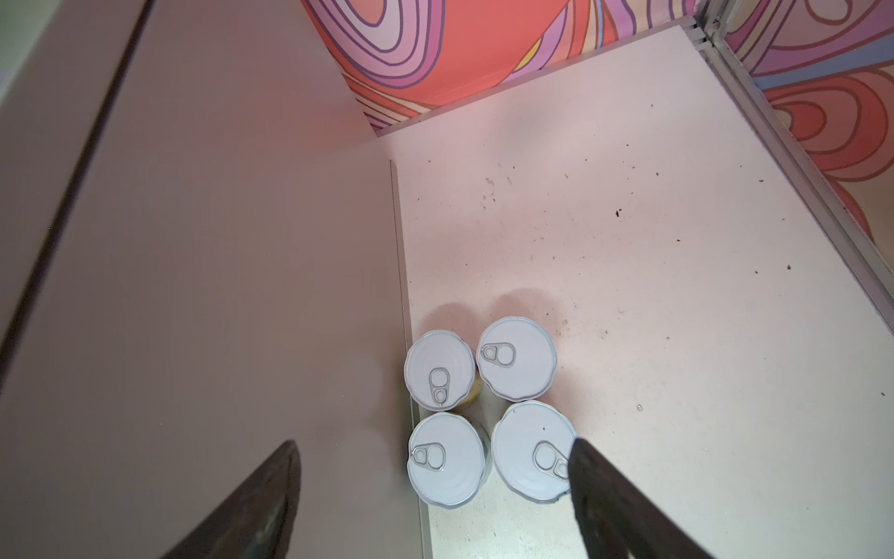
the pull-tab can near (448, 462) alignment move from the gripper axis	21 mm right and 183 mm down
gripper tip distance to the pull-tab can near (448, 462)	222 mm
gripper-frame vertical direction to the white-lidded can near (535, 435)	down
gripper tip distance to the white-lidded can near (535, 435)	217 mm
